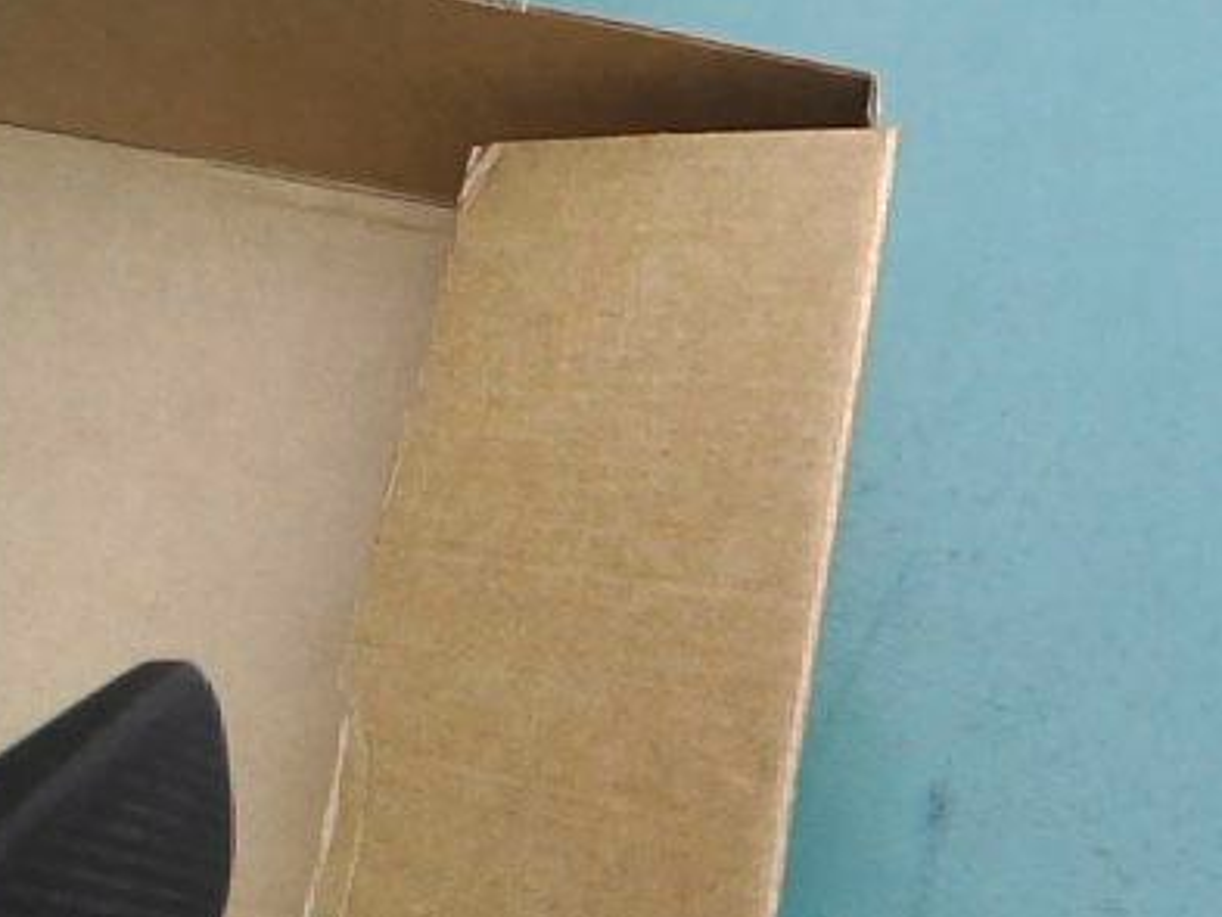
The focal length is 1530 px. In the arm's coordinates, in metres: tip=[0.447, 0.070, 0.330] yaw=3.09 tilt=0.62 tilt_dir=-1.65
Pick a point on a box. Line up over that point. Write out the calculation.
Box: at (368, 346)
Spot straight below the gripper: (730, 776)
Error right in the picture ≈ -0.089 m
Error up in the picture ≈ 0.101 m
Picture right, in the arm's axes = (cos(yaw), sin(yaw)) = (cos(3.09), sin(3.09)) = (-0.999, 0.052)
Picture up, in the arm's axes = (-sin(yaw), cos(yaw)) = (-0.052, -0.999)
Move = error right · picture right + error up · picture up = -0.089 · (-0.999, 0.052) + 0.101 · (-0.052, -0.999) = (0.084, -0.106) m
Target = tip + move = (0.447, 0.070) + (0.084, -0.106) = (0.531, -0.036) m
Distance to move = √(0.084² + (-0.106)²) = 0.135 m
Lined up already (within 0.02 m)? 0.135 ≥ 0.02, so no
